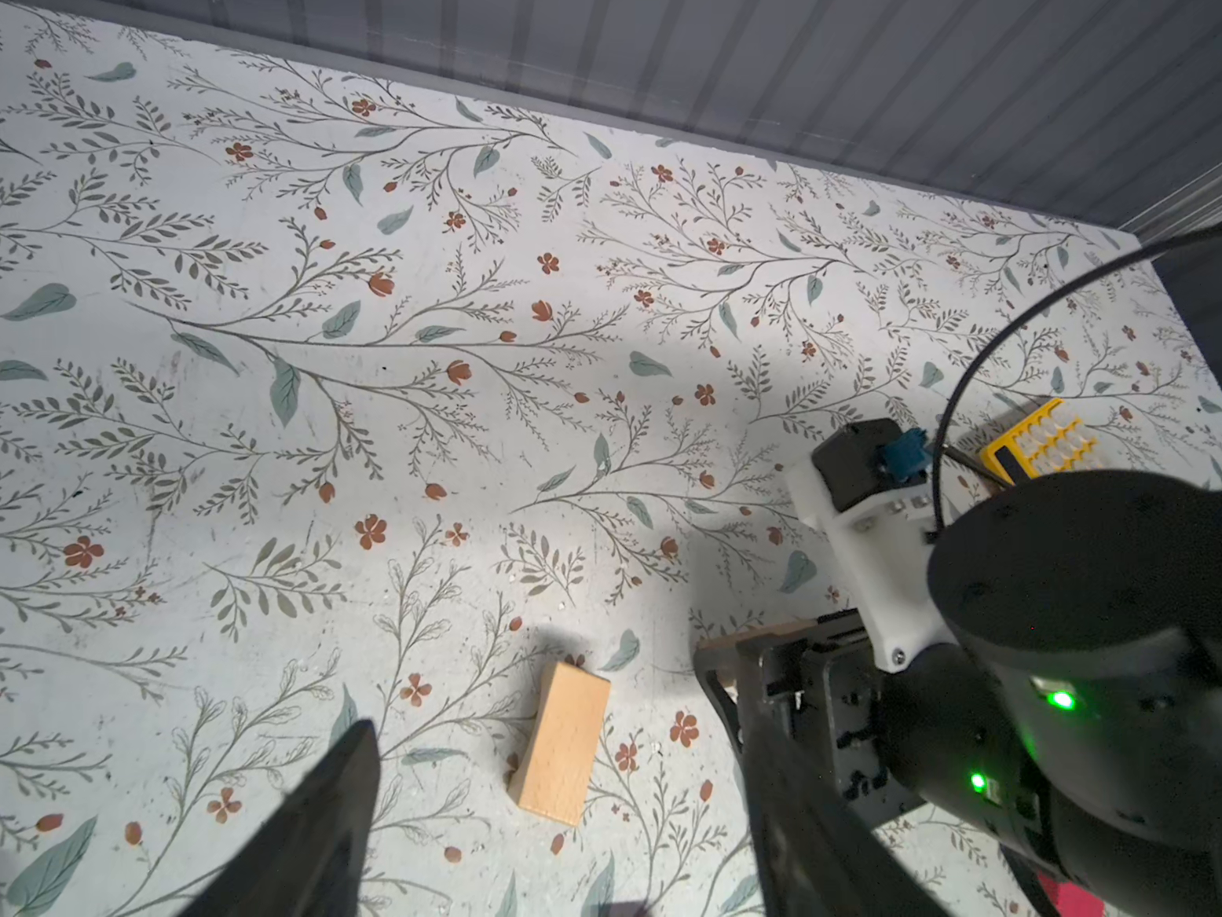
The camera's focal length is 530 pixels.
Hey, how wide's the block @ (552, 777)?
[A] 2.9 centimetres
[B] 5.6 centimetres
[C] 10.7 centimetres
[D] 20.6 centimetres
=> A
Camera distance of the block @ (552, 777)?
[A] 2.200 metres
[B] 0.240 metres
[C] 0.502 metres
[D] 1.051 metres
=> B
